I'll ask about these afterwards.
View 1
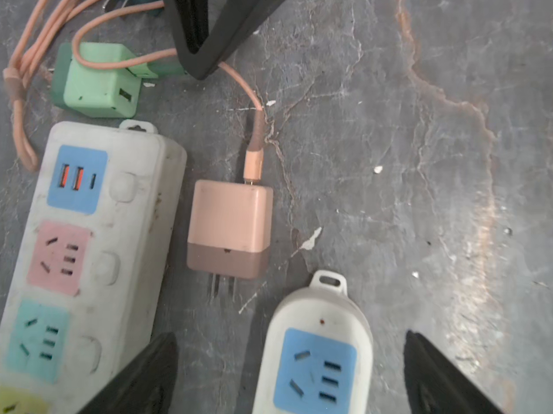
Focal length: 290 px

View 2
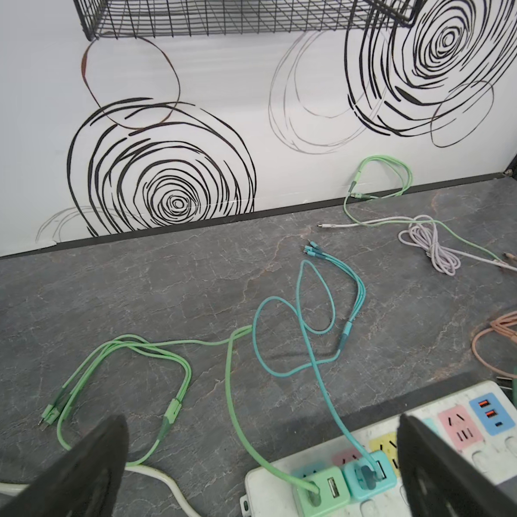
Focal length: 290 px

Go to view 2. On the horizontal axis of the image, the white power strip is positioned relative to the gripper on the right.
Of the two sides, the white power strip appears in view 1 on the left.
